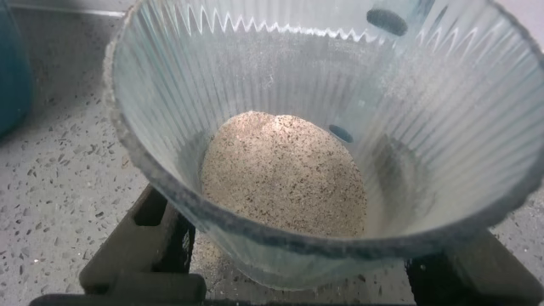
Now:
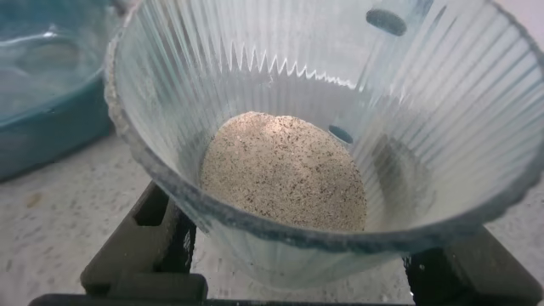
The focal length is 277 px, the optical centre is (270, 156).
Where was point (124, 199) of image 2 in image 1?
[33, 218]
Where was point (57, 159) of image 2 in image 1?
out of view
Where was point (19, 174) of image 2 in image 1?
out of view
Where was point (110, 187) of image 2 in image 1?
[15, 203]
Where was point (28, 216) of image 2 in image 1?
out of view
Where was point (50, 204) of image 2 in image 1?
out of view
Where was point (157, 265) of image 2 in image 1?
on the gripper
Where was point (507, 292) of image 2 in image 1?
on the gripper
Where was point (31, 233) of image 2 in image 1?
out of view
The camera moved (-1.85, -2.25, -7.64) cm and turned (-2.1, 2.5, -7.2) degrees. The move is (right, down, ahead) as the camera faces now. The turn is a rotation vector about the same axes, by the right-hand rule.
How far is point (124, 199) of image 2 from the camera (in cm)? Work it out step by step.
In image 1: (33, 218)
Lens distortion: small
Without the rotation = (33, 218) rotated by (2.1, -2.5, 7.2) degrees = (7, 178)
Shift in x = 7 - 124 = -117 px
Pixels from centre = 7 - 270 = -263 px
Depth = (focal length * move right - pixels from centre * move ahead) / shift = (277 * (-1.85) - (-263) * (-7.64)) / (-117) = (-512.45 - 2009.32) / (-117) = -2521.77 / (-117) = 21.6 cm
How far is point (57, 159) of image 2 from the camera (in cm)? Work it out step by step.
In image 1: out of view, so can't triangulate
Depth by eye ≈ 22.3 cm
